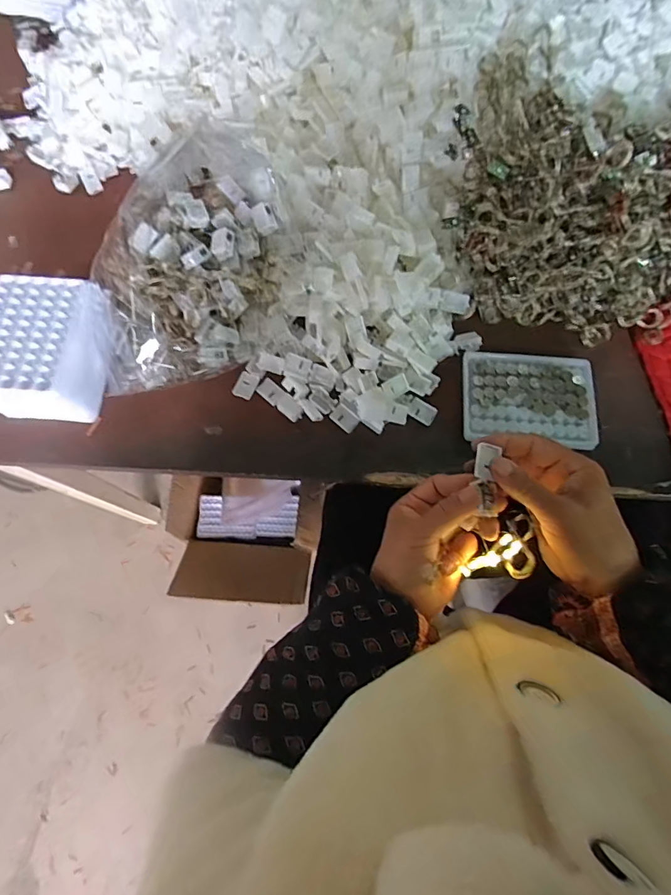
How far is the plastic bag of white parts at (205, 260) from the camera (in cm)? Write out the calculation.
Edge pixels: (196, 125), (196, 380)
Physical span ≈ 26.3 cm
Span in the image = 380 − 125 = 255 px
Focal length ≈ 450 px
Distance = focal length × physical span ÷ span in the image = 450 × 26.3 ÷ 255 = 46.4 cm
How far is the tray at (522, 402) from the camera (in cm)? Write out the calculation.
Edge pixels: (462, 396), (596, 406)
Physical span ≈ 13.6 cm
Span in the image = √((596 − 462)² + (406 − 396)²) = 134 px
Distance = focal length × physical span ÷ span in the image = 450 × 13.6 ÷ 134 = 45.7 cm
